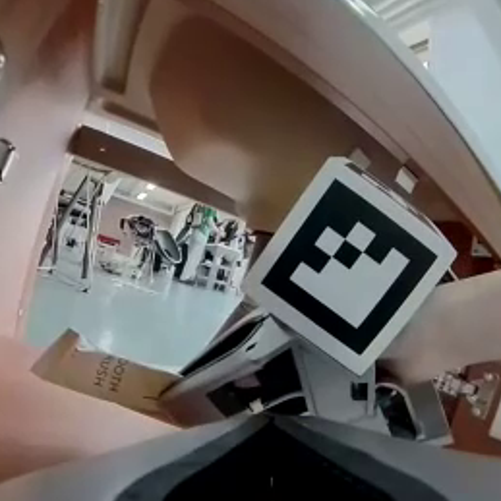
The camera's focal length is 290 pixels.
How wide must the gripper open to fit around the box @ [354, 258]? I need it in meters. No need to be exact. 0.06 m.
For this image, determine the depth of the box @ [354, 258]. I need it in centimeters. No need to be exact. 11 cm.
